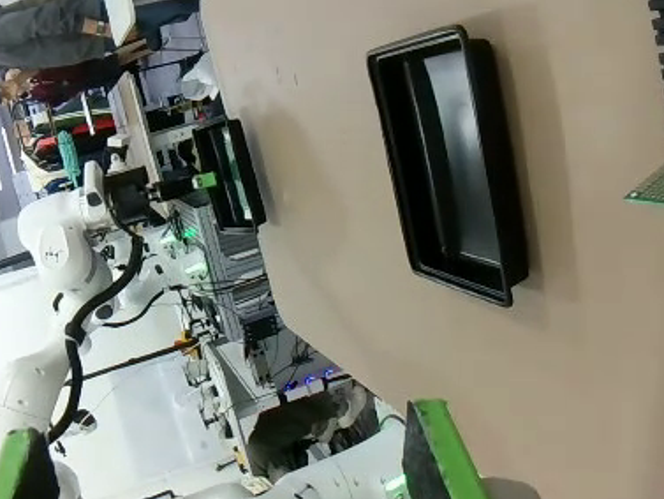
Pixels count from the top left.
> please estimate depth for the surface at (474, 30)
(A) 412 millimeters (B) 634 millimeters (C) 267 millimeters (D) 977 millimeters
A
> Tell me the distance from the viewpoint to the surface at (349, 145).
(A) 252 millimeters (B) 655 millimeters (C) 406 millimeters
B
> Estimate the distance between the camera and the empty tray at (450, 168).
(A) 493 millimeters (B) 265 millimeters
A
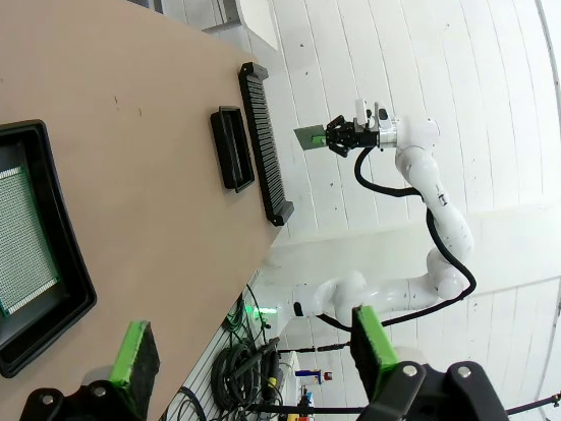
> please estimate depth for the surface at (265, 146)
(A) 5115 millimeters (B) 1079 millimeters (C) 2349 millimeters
B
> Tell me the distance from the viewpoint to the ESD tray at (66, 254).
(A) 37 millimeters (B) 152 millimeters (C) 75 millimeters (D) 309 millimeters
D
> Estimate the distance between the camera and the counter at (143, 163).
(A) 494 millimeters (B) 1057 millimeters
A
